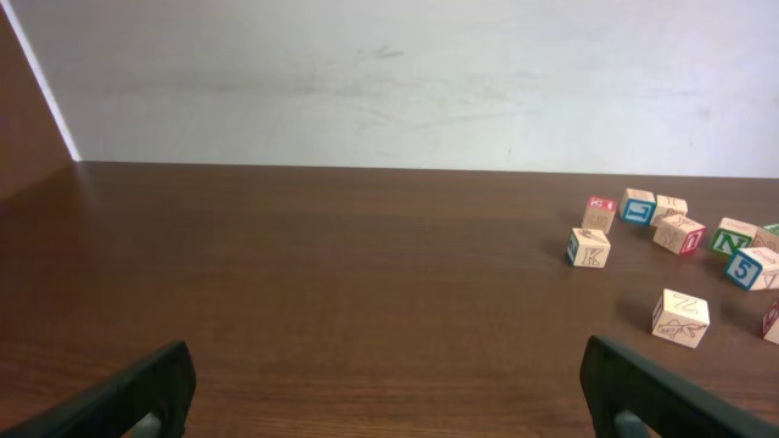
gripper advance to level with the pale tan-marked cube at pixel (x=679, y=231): 300 mm
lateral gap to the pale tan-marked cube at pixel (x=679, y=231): right by 309 mm
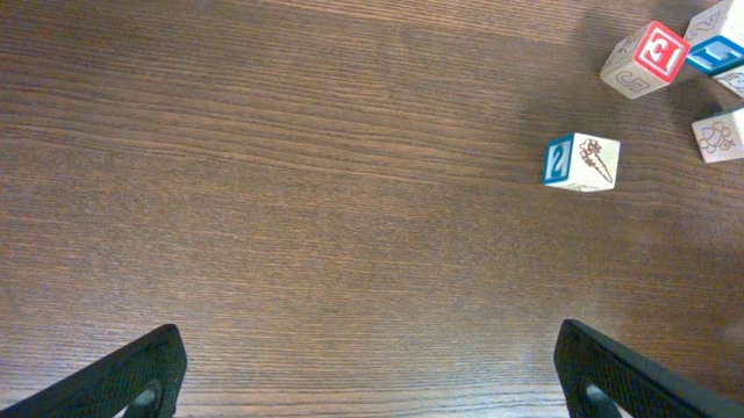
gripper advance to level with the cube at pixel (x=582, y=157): 147 mm
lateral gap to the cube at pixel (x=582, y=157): right by 127 mm
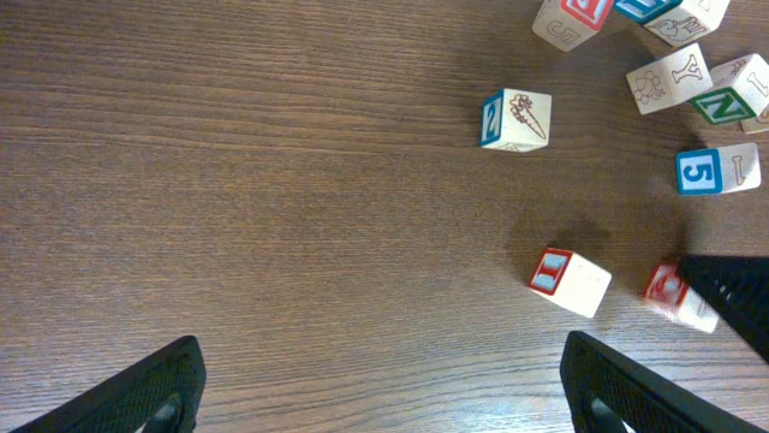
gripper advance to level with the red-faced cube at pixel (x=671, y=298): 134 mm
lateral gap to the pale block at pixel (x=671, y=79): right by 180 mm
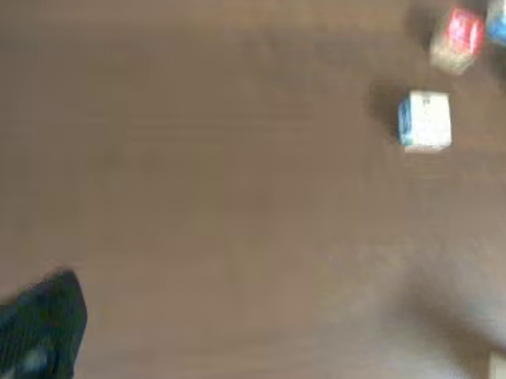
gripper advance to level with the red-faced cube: 298 mm
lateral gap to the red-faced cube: right by 116 mm
